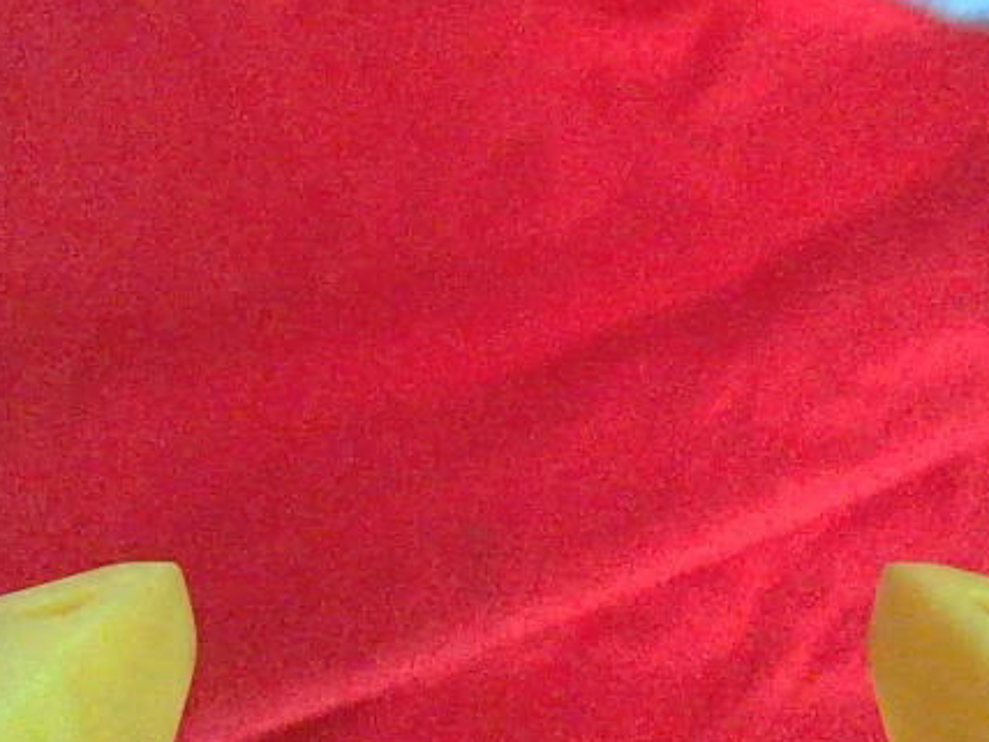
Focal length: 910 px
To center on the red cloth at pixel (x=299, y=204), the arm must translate left.
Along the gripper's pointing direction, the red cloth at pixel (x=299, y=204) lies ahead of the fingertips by 7 cm.
